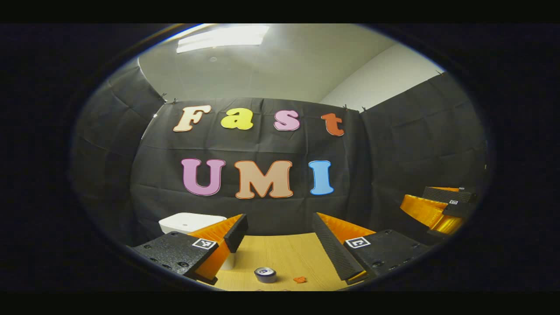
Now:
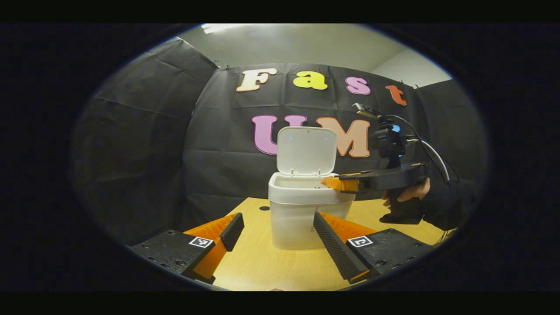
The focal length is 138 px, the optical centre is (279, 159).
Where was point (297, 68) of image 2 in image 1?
[230, 105]
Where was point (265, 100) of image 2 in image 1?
[193, 143]
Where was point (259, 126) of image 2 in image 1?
[187, 169]
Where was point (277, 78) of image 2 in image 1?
[208, 117]
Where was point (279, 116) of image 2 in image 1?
[203, 160]
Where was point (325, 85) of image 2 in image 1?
[251, 124]
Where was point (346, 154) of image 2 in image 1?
[266, 195]
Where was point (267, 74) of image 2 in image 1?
[201, 112]
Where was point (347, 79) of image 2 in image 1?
[277, 114]
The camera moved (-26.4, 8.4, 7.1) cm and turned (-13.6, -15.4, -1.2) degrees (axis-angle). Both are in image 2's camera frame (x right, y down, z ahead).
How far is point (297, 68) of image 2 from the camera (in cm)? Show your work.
Match in image 1: (230, 105)
Lens distortion: too large to triangulate
Depth by eye ≈ 80.5 cm
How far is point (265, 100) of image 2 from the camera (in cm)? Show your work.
Match in image 1: (193, 143)
Lens distortion: too large to triangulate
Depth by eye ≈ 80.8 cm
